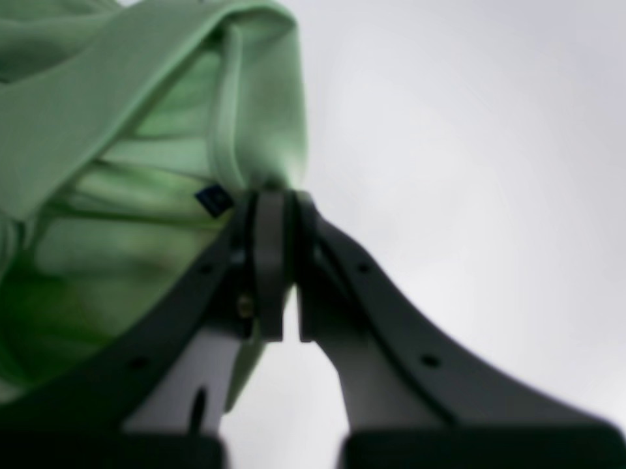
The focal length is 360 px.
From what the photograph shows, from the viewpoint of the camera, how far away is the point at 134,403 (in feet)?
0.160

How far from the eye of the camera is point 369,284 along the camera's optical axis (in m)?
0.079

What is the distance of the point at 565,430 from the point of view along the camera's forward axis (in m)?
0.041

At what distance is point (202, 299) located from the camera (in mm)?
73

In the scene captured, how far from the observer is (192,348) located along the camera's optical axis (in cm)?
6.3

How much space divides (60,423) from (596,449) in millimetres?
65

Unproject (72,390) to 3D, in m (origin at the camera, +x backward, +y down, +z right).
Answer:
(-0.050, 0.023, -0.036)

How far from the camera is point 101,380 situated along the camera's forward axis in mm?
52

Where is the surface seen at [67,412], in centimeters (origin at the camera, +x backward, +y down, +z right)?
(-4.6, 2.4, -3.4)

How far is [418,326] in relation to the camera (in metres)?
0.068

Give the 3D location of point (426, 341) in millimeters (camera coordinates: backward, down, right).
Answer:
(-64, 19, 20)

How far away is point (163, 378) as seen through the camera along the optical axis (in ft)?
0.177

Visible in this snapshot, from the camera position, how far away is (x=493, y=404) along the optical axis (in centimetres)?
5.3
